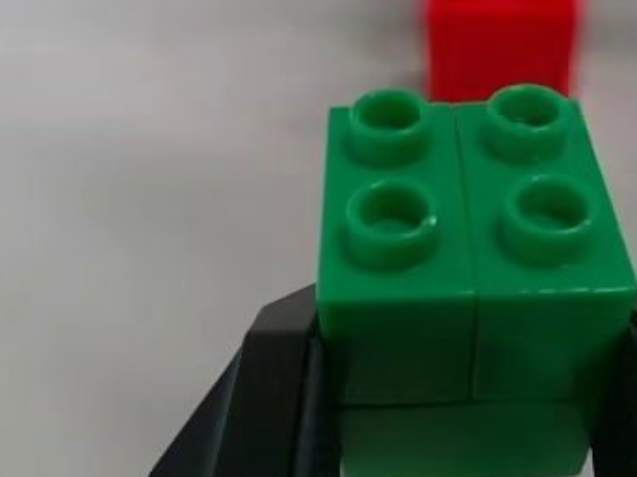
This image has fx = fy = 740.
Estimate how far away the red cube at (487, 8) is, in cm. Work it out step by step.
True size ≈ 3.0 cm
Opposite edges: (422, 8), (584, 8)
Size in the image = 584 - 422 = 162 px
Distance = focal length · true size / size in the image = 740 · 3.0 / 162 = 13.7 cm
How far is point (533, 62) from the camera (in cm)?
14.5
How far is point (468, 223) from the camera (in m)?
0.081
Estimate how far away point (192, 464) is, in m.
0.065
